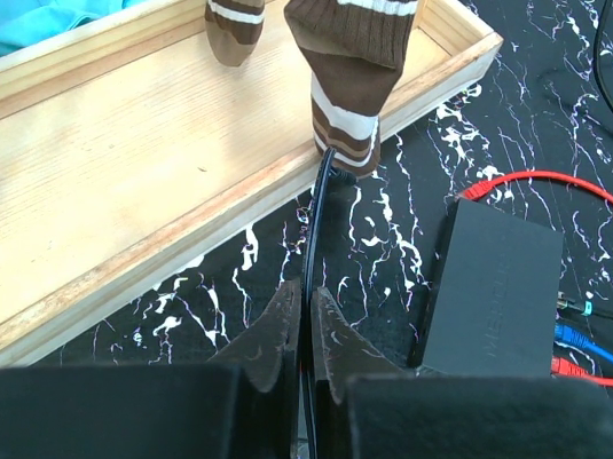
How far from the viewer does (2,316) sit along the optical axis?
33.7 cm

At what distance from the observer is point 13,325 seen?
290mm

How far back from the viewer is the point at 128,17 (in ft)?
1.39

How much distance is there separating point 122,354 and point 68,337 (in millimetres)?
41

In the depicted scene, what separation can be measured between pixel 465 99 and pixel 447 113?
0.109ft

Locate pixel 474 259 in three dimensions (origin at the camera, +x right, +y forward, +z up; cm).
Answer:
(14.2, 37.3, -2.5)

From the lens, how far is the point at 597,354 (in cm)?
37.0

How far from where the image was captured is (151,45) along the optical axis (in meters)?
0.46

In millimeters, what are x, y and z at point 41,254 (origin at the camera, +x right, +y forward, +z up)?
(-214, 362, -21)

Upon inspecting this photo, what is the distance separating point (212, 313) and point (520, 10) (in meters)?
0.53

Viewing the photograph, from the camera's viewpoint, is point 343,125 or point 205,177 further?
point 205,177

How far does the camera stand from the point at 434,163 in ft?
1.46

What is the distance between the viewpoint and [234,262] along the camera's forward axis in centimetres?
37.9

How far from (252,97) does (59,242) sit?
224 mm

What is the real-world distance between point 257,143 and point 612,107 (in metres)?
0.41

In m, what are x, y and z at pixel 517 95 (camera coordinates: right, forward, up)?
(0.237, 0.497, 0.150)

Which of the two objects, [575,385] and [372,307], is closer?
[575,385]

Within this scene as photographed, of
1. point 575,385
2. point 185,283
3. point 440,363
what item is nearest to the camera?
point 575,385

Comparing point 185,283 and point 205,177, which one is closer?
point 185,283

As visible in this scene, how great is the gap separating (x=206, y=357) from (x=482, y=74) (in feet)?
1.65

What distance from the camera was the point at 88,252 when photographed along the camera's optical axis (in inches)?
14.42

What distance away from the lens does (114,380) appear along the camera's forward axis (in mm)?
34

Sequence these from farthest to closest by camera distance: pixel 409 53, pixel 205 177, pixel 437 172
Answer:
pixel 409 53
pixel 437 172
pixel 205 177
